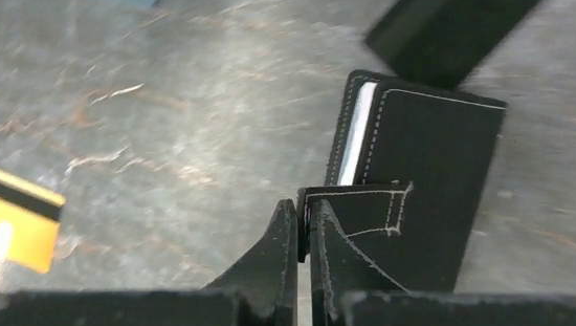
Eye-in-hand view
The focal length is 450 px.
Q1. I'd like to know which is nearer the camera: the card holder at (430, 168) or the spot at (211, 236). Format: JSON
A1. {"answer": "card holder at (430, 168)"}

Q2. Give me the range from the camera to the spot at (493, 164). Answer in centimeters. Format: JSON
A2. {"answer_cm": 22.8}

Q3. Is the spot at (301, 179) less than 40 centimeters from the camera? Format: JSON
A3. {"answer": true}

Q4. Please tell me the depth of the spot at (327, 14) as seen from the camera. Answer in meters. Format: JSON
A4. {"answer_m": 0.234}

